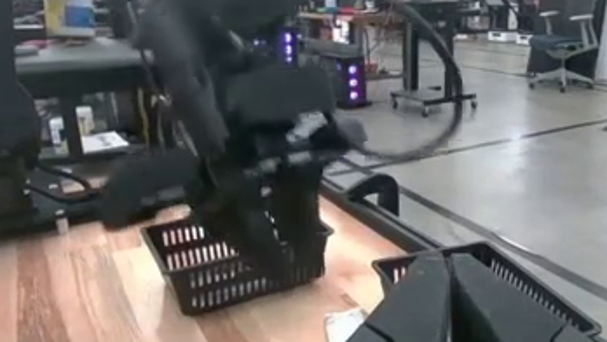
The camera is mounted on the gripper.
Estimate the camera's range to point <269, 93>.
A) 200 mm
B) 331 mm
B
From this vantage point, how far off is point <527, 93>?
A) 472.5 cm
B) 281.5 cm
A
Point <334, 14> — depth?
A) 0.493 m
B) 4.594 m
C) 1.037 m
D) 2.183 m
B
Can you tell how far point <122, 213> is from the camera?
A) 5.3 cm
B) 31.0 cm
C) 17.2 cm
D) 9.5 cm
B
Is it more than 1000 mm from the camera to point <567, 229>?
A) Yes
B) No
A
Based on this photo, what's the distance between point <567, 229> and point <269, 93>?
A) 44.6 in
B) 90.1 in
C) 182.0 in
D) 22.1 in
B
